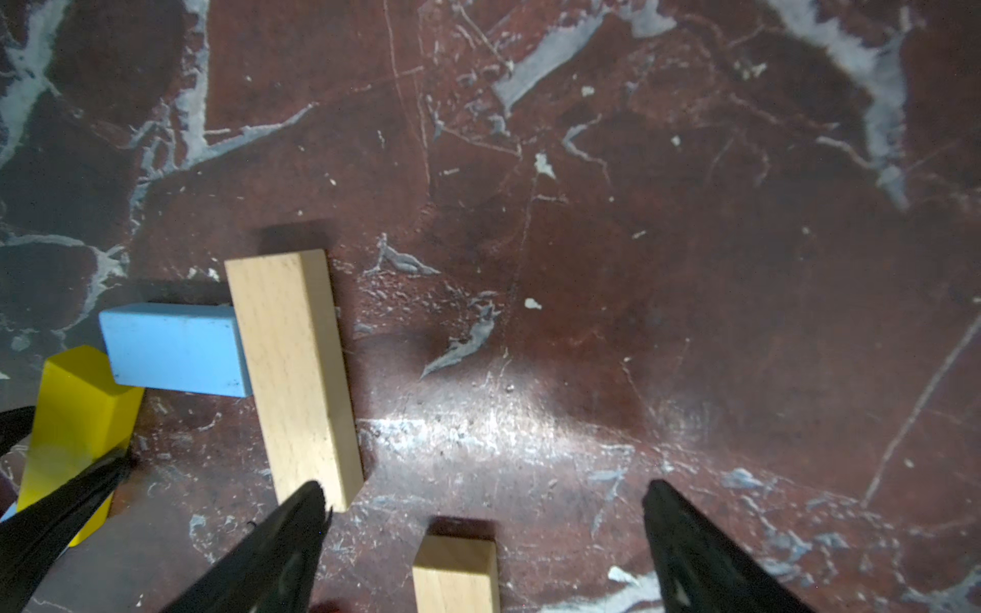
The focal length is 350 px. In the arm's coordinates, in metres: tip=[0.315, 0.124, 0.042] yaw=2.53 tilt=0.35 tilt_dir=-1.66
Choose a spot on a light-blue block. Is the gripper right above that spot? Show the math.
Light-blue block: at (171, 346)
Spot straight below the gripper: (500, 435)
Offset right in the image ~ -0.121 m
Offset up in the image ~ 0.029 m
Image right, in the arm's axes = (cos(yaw), sin(yaw)) = (cos(2.53), sin(2.53)) = (-0.819, 0.574)
Image up, in the arm's axes = (-sin(yaw), cos(yaw)) = (-0.574, -0.819)
Move = offset right * image right + offset up * image up = -0.121 * (-0.819, 0.574) + 0.029 * (-0.574, -0.819) = (0.082, -0.093) m
Target = tip + move = (0.315, 0.124) + (0.082, -0.093) = (0.397, 0.031) m
Distance to move = sqrt(0.082**2 + (-0.093)**2) = 0.124 m
Lined up (within 0.02 m)? 0.124 >= 0.02, so no
